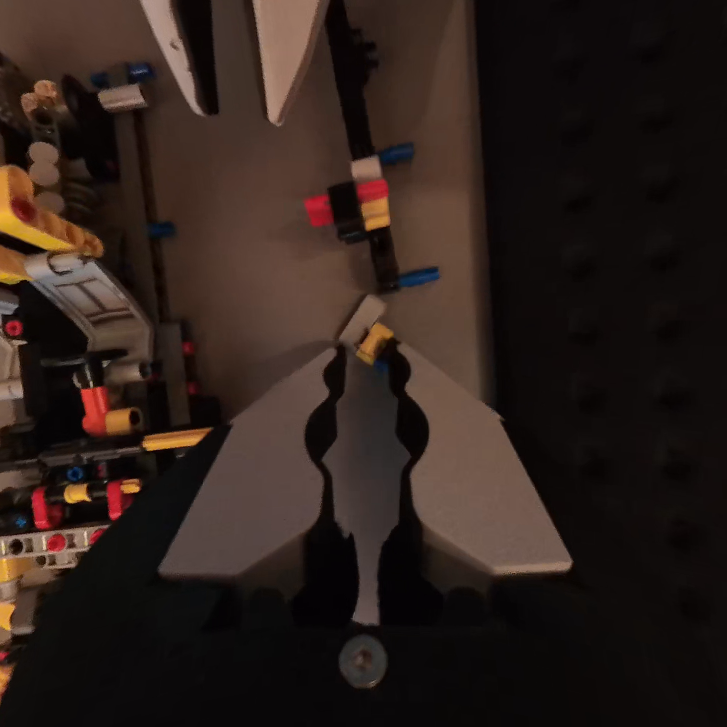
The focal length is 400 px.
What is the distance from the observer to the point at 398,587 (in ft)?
0.495

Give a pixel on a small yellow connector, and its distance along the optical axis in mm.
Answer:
[373, 341], 146 mm

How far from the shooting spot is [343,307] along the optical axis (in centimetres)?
15.9

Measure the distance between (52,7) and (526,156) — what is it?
20.6 cm

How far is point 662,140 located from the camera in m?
0.125

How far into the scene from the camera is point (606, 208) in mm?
128

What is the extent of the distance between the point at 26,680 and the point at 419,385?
0.294 feet

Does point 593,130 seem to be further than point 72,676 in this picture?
Yes

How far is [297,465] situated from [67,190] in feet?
0.471

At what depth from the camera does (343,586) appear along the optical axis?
0.503ft

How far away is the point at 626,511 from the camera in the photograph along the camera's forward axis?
12.3 cm

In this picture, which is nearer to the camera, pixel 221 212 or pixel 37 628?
pixel 37 628

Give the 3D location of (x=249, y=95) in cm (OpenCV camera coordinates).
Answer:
(-4.6, -10.7, 16.7)

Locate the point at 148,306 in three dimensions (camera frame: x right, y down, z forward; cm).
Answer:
(-8.4, -2.1, 15.9)

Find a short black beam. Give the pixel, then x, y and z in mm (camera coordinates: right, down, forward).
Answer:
(362, 128), at (0, -78, 138)

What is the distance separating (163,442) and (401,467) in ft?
0.274

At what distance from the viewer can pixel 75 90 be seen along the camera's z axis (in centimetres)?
15.7

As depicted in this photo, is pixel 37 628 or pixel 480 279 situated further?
pixel 480 279

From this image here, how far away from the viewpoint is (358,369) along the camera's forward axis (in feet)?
0.516
